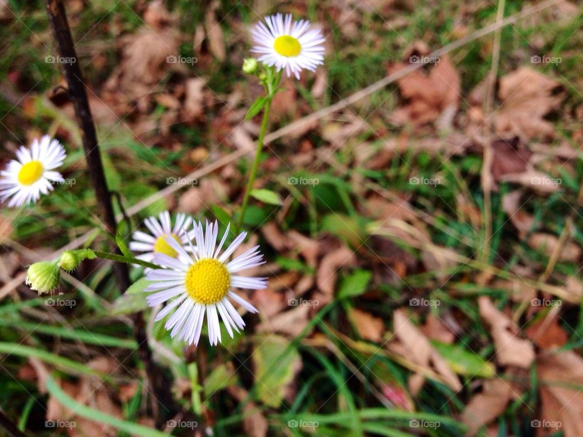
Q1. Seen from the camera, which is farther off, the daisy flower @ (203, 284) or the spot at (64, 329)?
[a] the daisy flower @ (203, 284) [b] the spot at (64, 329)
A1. b

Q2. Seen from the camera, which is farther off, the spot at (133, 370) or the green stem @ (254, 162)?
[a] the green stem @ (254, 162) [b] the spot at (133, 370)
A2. b

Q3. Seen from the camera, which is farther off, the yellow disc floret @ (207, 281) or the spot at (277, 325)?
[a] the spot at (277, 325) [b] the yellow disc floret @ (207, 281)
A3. a

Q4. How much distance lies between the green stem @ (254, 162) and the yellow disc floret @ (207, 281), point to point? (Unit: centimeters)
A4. 2.3cm

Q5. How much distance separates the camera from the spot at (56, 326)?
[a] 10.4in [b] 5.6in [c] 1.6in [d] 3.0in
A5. b

